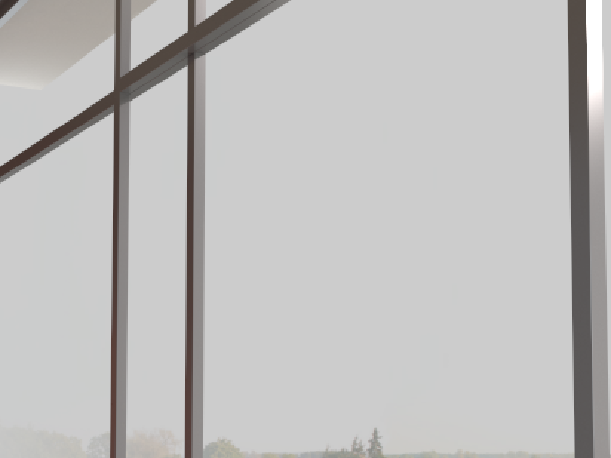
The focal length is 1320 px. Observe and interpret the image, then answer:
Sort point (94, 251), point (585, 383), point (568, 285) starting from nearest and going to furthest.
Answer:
1. point (585, 383)
2. point (568, 285)
3. point (94, 251)

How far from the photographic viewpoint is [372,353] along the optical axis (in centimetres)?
2313

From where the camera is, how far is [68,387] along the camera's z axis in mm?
23931

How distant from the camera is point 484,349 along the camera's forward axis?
74.9ft

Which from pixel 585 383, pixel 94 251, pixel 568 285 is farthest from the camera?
pixel 94 251

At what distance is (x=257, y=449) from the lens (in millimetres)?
23154

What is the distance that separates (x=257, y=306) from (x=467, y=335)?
3772 millimetres

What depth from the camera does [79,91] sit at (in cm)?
2490

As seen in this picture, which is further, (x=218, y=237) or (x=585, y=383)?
(x=218, y=237)

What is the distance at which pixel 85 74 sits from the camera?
24.9 metres

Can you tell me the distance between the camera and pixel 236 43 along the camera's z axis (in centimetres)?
2455

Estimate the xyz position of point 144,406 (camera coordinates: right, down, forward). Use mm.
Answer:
(-2925, 3228, 23633)

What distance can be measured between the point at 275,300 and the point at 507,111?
5229 millimetres

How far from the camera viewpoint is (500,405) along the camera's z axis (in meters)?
22.6

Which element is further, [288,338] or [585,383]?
[288,338]

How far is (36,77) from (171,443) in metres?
17.2

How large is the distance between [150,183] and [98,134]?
1405 mm

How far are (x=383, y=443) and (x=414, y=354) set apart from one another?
1.65 metres

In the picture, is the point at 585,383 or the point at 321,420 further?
the point at 321,420

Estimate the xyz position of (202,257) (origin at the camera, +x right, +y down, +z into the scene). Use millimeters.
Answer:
(-305, 83, 3882)

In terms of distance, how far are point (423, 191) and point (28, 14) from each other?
702 inches

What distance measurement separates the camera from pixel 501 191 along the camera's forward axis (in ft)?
76.4

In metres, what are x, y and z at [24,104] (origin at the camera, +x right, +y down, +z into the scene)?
(-5.33, -2.36, 25.03)
